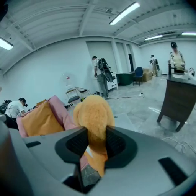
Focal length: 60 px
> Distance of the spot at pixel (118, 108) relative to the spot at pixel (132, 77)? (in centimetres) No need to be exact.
roughly 220 cm
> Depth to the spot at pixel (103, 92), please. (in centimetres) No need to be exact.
roughly 209 cm
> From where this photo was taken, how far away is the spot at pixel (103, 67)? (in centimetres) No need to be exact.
roughly 166 cm
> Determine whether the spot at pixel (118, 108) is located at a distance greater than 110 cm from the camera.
yes
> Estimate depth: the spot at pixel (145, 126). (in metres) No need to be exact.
roughly 0.76 m
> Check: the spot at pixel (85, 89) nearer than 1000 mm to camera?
no
